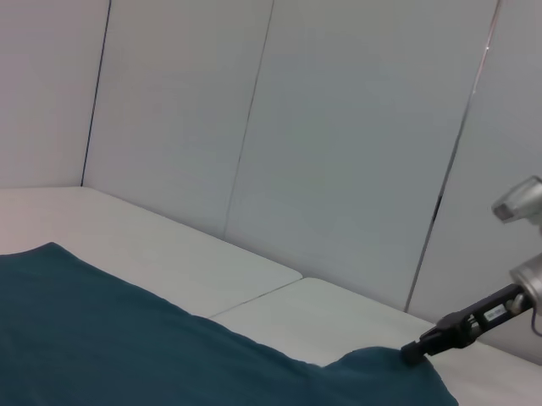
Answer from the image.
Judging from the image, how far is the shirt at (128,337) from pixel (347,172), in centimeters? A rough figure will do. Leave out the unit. 49
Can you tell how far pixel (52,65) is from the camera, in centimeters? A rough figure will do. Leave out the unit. 102
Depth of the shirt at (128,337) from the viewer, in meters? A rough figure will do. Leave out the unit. 0.56
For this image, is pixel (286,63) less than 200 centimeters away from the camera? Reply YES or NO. YES
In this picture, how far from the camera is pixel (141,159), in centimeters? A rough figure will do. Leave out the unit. 109
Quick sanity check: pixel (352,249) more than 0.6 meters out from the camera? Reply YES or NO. YES
